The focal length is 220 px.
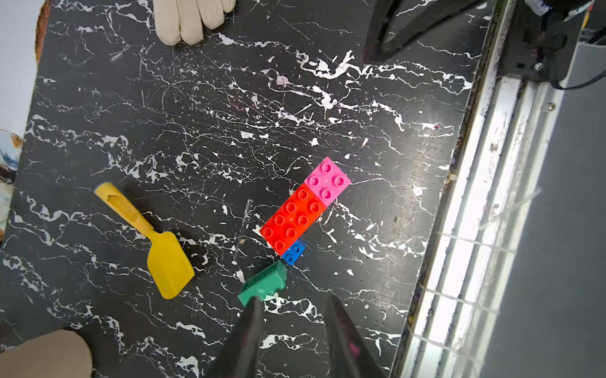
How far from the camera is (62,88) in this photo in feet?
1.20

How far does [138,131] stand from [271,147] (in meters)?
0.23

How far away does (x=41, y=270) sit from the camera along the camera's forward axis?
1.233ft

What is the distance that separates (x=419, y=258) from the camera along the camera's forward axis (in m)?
0.31

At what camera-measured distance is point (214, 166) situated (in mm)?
336

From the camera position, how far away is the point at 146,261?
0.35m

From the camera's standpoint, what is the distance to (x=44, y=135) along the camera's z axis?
0.37 m

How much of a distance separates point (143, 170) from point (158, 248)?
0.12 m

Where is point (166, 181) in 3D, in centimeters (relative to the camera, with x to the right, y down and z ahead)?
(-22.0, -1.1, 34.6)

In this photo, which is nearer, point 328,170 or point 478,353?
point 328,170

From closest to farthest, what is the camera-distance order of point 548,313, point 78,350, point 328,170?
point 328,170
point 548,313
point 78,350

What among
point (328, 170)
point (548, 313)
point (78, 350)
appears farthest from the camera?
point (78, 350)

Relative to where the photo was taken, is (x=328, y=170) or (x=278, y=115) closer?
(x=328, y=170)

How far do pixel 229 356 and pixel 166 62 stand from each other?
16.39 inches

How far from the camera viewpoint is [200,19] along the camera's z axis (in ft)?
1.06

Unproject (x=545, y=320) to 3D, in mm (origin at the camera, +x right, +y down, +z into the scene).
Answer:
(304, 155, 289)

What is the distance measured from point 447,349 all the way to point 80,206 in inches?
23.92

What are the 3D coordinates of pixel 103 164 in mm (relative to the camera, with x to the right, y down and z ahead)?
(-340, -40, 358)

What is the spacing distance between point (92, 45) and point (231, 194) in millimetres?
346

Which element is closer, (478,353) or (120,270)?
(478,353)

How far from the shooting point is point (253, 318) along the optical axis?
81 mm

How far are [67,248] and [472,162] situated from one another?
655 millimetres

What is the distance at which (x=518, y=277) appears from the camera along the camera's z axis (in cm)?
29.2
